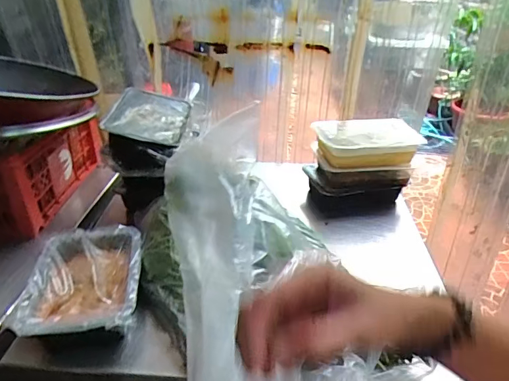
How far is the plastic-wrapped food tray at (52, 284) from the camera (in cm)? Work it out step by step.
Opposite edges: (14, 304), (136, 304)
Real size: about 16.9 cm
Size in the image = 136 - 14 = 122 px
Focal length: about 410 px
Depth = focal length * real size / size in the image = 410 * 16.9 / 122 = 56.8 cm
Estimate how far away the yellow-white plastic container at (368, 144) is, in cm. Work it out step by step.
Opposite edges: (317, 145), (427, 141)
Real size: about 21.7 cm
Size in the image = sqrt((427 - 317)^2 + (145 - 141)^2) = 110 px
Depth = focal length * real size / size in the image = 410 * 21.7 / 110 = 80.9 cm
